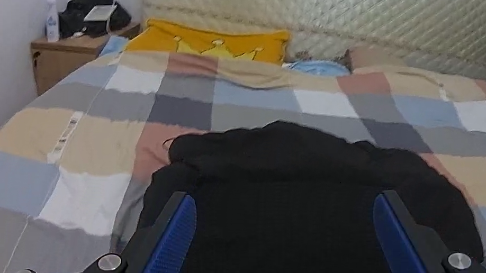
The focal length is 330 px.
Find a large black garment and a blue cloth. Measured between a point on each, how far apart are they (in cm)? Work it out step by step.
Large black garment: at (283, 195), depth ≈ 53.7 cm
Blue cloth: at (327, 69), depth ≈ 128.5 cm
Gap in the image plane ≈ 34.9 cm
Depth gap = 128.5 - 53.7 = 74.8 cm
Total distance = √(gap in the image plane² + depth gap²) = √(34.9² + 74.8²) = 82.5 cm
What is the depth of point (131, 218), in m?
0.48
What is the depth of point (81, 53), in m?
1.10
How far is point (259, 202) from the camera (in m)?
0.52
